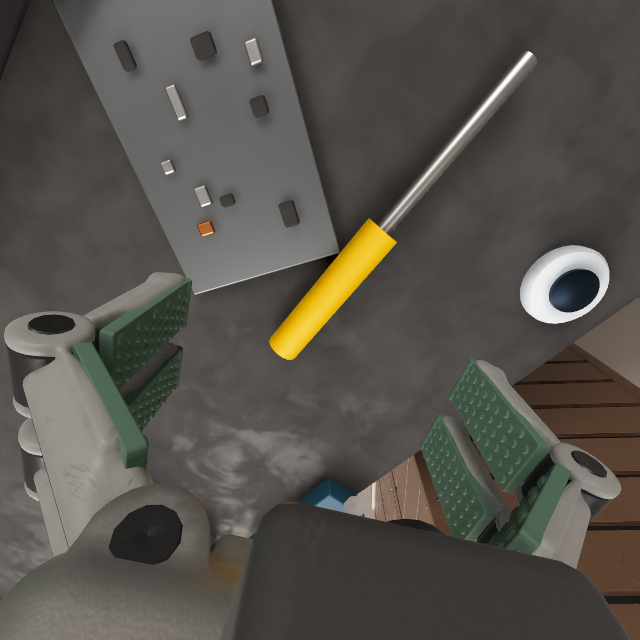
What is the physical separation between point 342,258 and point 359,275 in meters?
0.018

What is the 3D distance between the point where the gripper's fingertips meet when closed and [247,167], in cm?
17.0

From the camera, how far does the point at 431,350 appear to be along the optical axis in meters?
0.298

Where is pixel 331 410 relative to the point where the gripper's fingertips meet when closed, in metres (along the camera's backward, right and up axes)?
(-0.195, 0.012, -0.071)

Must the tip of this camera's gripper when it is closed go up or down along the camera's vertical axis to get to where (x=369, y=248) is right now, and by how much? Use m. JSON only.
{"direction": "up", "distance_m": 0.074}

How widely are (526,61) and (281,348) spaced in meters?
0.249

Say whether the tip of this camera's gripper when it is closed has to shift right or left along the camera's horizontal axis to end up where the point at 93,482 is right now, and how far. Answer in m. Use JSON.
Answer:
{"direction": "left", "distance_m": 0.035}

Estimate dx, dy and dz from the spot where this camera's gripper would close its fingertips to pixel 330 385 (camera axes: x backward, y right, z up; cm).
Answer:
(-18.2, 1.1, -4.3)

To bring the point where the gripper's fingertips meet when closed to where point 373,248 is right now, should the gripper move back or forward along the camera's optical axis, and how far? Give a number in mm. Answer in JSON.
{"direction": "forward", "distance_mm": 98}

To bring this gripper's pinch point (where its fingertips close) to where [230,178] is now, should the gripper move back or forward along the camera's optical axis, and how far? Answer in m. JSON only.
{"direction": "forward", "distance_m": 0.099}

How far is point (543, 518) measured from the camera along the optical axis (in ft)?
0.214

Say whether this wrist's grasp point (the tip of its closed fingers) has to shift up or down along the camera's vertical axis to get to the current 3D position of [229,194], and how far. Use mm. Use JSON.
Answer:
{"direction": "up", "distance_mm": 114}

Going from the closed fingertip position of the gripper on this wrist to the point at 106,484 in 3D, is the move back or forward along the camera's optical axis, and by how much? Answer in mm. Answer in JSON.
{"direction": "back", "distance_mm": 83}

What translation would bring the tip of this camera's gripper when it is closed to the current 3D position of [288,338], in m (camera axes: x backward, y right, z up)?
(-0.131, -0.026, 0.006)

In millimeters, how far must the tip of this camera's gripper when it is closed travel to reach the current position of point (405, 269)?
163

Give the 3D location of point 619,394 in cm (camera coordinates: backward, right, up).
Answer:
(-64.8, 60.6, -15.1)

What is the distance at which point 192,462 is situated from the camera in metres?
0.365

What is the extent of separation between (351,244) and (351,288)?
0.033 m

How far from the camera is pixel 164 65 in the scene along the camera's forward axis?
20.6cm

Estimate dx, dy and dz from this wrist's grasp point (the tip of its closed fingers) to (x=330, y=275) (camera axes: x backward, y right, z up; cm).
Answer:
(-11.2, 0.9, 5.6)
